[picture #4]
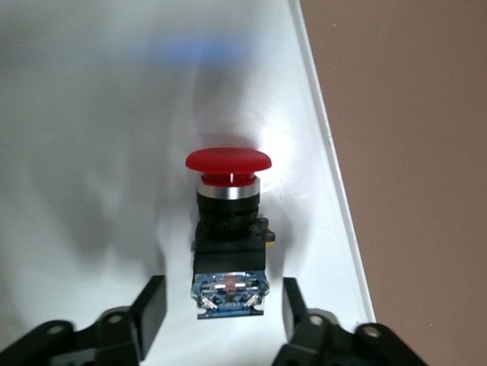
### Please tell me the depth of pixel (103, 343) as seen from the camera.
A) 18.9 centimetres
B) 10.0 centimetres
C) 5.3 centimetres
B

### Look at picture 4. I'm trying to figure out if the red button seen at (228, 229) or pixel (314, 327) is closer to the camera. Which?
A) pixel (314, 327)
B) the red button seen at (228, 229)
A

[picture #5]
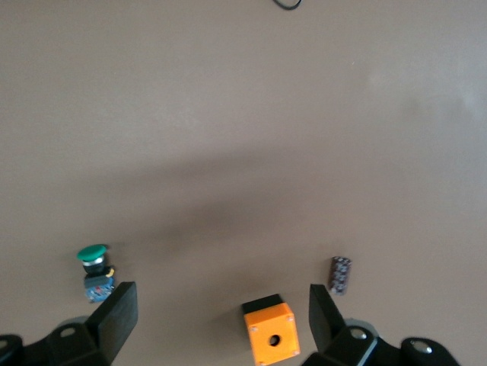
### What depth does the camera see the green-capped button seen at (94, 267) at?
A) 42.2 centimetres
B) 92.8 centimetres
A

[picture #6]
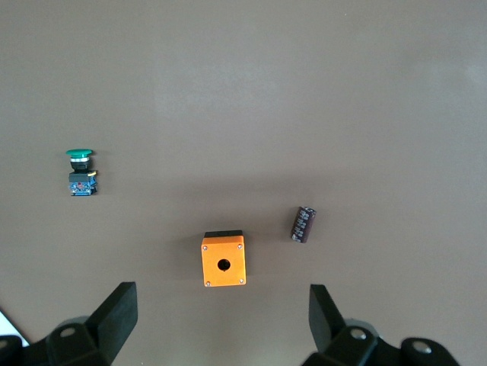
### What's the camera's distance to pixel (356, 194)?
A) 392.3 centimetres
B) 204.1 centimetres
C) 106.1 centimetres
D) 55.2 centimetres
D

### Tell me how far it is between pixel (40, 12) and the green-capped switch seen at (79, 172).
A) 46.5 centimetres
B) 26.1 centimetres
B

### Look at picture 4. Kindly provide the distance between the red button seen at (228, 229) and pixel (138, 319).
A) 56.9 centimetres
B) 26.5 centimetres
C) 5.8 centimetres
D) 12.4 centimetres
C

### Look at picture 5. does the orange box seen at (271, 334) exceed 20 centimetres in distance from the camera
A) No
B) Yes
B

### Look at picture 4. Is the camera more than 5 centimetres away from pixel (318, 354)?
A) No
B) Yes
B

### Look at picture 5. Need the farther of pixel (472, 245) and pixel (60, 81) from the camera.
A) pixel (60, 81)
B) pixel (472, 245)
B

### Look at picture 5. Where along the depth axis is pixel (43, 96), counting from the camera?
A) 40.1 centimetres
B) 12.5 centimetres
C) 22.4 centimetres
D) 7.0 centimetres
A

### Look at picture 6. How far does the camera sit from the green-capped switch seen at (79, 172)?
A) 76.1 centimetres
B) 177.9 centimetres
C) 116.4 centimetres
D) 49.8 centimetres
D

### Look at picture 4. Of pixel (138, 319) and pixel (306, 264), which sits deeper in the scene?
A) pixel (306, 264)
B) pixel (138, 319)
A

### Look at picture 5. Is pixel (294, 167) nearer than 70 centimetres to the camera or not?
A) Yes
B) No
A

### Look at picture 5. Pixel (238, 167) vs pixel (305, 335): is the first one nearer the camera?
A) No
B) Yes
B

